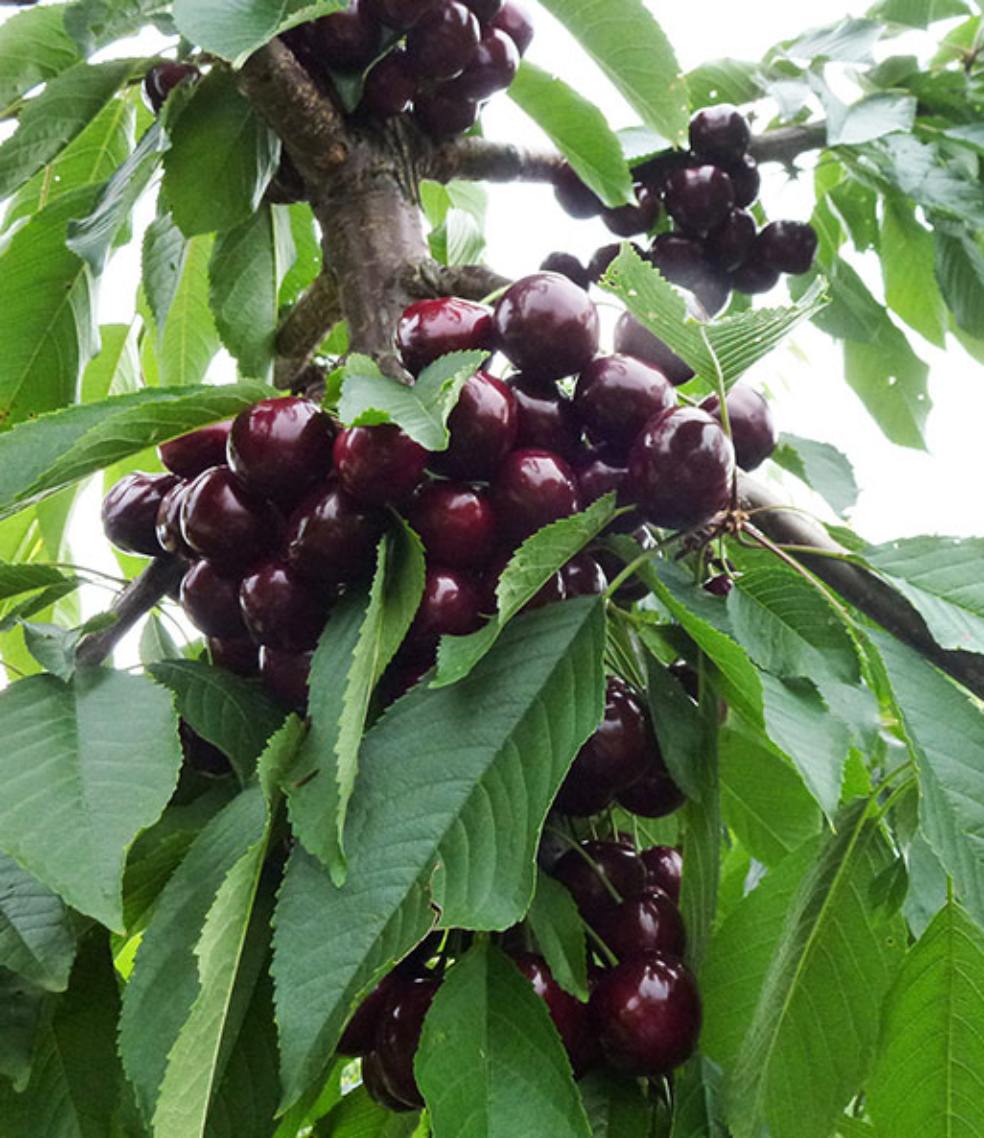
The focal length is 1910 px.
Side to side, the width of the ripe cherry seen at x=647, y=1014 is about 27 mm.
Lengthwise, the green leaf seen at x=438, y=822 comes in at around 118 mm.
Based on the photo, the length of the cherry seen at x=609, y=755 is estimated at 30 mm.
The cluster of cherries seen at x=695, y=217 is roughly 90 mm across.
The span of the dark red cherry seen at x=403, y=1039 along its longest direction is 27 mm.
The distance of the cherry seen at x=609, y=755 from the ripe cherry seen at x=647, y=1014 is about 58 mm.
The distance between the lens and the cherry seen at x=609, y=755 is 434 mm.
